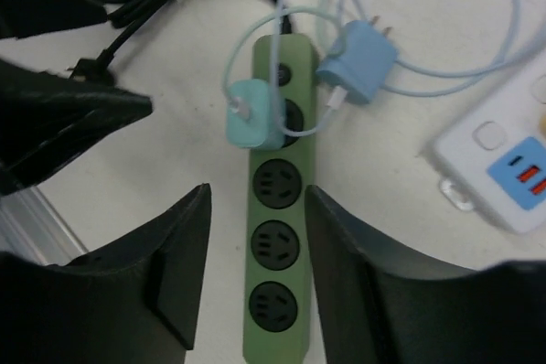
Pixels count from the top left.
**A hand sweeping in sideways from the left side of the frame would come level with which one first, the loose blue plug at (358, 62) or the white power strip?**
The loose blue plug.

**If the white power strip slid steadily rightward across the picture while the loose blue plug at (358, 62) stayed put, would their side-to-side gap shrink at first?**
No.

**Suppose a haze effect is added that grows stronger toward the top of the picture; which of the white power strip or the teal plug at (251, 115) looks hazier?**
The teal plug.

